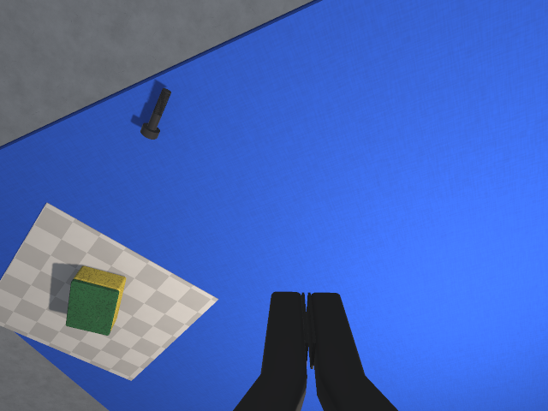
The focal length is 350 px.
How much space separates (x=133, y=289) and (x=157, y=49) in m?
0.818

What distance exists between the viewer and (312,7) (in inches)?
13.06

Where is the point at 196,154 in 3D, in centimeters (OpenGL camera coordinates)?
(-9.1, 6.0, -40.9)

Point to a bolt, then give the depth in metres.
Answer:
(156, 116), 0.371 metres

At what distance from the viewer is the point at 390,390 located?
661mm

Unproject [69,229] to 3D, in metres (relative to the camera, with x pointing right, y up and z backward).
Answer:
(-0.271, -0.032, -0.463)

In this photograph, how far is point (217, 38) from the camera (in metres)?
1.045

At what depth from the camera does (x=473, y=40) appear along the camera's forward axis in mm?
347

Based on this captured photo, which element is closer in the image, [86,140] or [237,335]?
[86,140]

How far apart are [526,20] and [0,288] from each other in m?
0.738

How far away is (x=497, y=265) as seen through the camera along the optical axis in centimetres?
50.0

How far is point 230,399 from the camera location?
2.209 ft

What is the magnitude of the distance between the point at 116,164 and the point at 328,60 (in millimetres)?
270

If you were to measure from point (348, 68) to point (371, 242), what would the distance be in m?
0.233

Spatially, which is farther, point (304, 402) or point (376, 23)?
point (304, 402)

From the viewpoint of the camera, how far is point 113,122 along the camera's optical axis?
15.30 inches

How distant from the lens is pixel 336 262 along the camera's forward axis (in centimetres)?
49.6

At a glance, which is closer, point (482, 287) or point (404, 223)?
point (404, 223)

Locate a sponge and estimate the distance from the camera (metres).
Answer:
(94, 300), 0.485 metres
